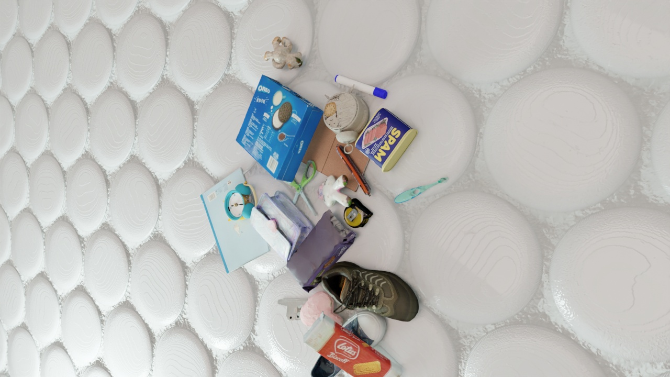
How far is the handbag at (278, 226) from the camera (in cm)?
123.6
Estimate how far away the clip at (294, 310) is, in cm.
123.4
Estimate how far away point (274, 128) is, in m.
1.184
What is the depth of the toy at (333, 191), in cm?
115.2
